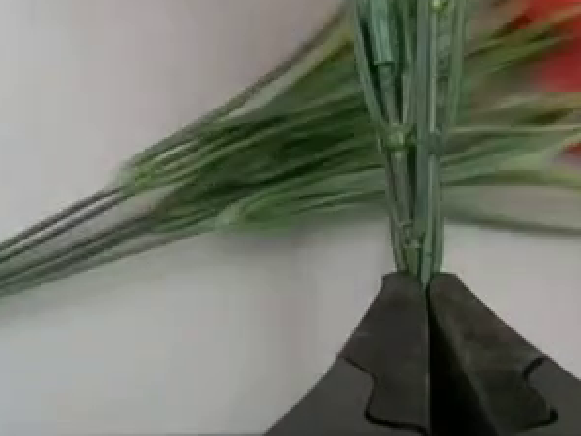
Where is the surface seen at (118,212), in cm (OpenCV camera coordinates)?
(-4.4, -0.2, 17.3)

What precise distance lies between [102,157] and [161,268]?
0.123 feet

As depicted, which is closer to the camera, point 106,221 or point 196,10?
point 106,221

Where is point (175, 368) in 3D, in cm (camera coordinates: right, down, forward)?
(-2.7, 3.6, 15.9)

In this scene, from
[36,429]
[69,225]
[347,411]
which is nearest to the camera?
[347,411]

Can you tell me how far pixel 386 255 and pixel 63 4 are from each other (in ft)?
0.416

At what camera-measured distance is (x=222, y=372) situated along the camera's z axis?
159 millimetres

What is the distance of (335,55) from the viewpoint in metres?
0.190

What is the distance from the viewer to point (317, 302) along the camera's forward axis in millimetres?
167

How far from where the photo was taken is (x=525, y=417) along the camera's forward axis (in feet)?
0.195

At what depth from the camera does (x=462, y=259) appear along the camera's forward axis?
0.568 ft

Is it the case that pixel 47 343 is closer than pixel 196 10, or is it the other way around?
pixel 47 343

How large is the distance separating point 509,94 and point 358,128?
1.92 inches

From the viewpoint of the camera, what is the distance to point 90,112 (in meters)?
0.188

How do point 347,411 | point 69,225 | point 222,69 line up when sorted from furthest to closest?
point 222,69
point 69,225
point 347,411

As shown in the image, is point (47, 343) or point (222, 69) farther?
point (222, 69)

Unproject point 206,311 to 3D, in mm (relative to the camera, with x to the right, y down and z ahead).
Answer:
(-21, 24, 165)

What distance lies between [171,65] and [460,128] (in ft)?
0.292

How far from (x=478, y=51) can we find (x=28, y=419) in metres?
0.153

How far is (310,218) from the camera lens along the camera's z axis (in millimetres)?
175

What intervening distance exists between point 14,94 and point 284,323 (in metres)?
0.102

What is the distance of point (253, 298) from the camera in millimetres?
167

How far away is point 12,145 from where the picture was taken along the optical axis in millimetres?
183
